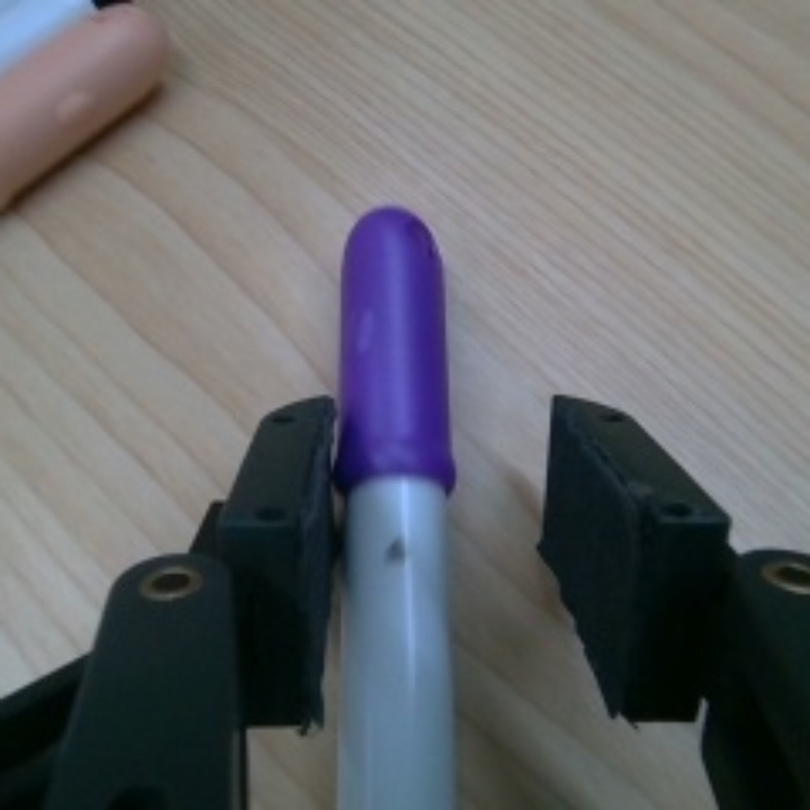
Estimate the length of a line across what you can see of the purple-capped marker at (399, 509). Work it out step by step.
Physical span: about 1.1 cm
Edges: (345, 509), (443, 509)
Span in the image = 443 - 345 = 98 px
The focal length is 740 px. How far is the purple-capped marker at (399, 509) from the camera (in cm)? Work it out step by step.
Distance = focal length * physical span / span in the image = 740 * 1.1 / 98 = 8.3 cm
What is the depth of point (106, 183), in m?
0.14
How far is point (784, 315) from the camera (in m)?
0.13
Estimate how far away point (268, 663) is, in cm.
7.0
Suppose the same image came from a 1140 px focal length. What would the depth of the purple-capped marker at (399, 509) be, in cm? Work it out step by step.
Distance = focal length * physical span / span in the image = 1140 * 1.1 / 98 = 12.8 cm
